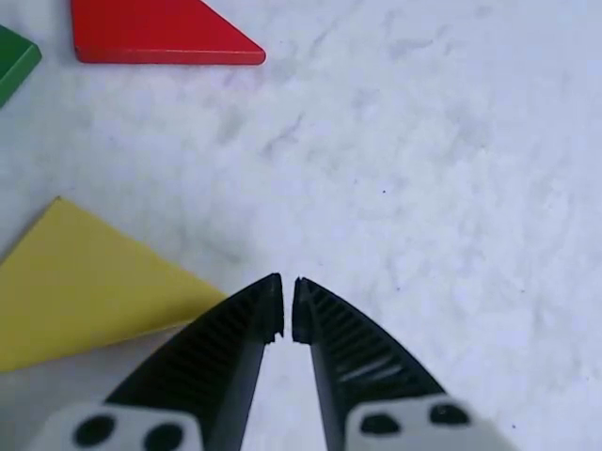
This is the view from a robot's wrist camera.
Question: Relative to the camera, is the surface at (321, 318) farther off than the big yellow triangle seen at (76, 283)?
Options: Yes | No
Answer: No

